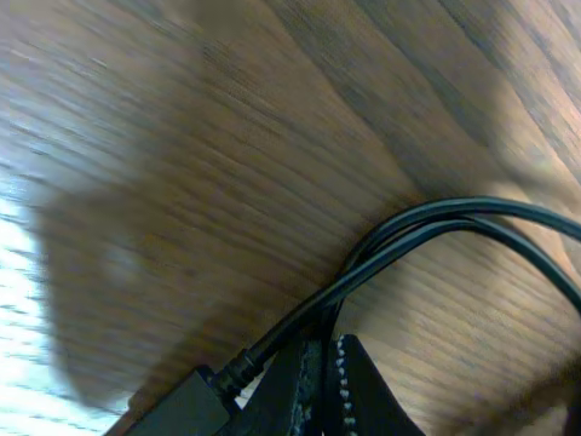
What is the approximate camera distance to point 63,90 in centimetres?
7.2

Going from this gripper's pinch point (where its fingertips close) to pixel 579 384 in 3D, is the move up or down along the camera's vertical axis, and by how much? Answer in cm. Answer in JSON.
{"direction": "down", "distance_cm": 2.7}

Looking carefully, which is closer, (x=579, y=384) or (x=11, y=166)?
(x=11, y=166)

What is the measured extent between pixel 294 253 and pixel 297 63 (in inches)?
1.62

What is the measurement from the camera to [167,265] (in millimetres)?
84

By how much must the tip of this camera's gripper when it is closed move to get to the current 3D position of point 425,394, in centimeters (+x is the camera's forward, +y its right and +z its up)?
(1.8, 3.3, -1.8)

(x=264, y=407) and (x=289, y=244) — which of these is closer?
(x=264, y=407)

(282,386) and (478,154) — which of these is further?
(478,154)

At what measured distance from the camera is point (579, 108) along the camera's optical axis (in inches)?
4.09

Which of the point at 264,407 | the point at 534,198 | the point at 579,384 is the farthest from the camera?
the point at 579,384

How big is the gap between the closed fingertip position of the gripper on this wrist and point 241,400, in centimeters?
2.1

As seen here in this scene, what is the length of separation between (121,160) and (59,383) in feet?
0.156

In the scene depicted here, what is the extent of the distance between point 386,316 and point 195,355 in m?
0.049

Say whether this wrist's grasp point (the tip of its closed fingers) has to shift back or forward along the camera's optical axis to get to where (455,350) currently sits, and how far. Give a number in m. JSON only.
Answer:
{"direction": "forward", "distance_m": 0.017}

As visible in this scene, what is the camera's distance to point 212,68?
0.077 meters

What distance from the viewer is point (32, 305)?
0.079 meters

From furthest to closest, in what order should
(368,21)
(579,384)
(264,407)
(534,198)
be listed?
(579,384), (534,198), (368,21), (264,407)

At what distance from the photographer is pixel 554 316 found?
0.398 ft

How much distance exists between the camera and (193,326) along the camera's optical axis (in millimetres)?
88

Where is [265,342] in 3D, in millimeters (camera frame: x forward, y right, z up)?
(91, -5, -28)

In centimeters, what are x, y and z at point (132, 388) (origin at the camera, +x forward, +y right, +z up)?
(8.8, -3.4, -3.7)

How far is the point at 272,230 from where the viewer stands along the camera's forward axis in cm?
8.8

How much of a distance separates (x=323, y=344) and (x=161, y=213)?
0.158 ft

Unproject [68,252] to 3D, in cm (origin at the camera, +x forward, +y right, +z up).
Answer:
(7.8, -4.2, -0.7)

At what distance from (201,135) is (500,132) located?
0.075 meters

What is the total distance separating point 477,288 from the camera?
109 mm

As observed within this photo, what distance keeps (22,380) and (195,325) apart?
34 mm
